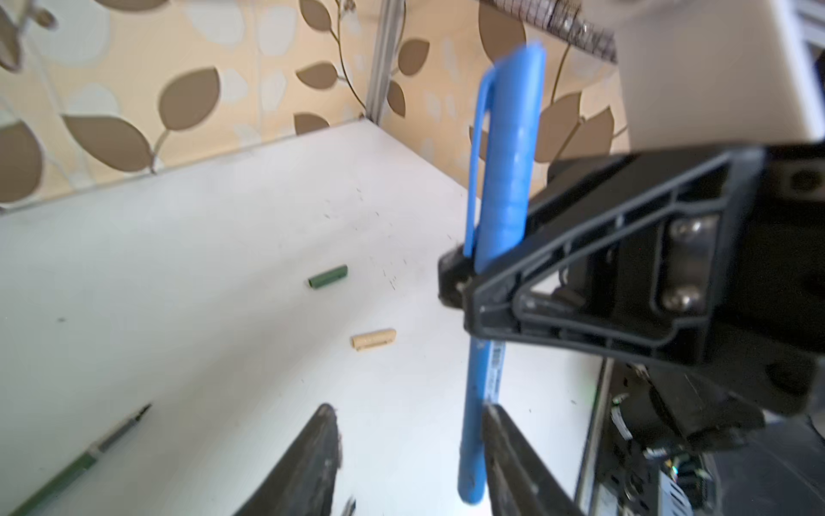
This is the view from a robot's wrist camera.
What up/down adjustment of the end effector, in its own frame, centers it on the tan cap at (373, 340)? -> down by 16.6 cm
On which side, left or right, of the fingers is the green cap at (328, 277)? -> left
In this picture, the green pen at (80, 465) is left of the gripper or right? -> left
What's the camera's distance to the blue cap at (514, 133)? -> approximately 7.7 cm
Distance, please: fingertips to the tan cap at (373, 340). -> approximately 28.2 cm
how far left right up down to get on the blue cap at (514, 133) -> right by 2.8 cm; up by 8.1 cm
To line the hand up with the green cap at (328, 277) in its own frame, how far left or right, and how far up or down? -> left by 11.3 cm; down by 11.6 cm
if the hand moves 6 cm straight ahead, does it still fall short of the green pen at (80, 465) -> yes
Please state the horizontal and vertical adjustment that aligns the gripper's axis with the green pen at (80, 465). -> left by 26.4 cm; down by 15.4 cm
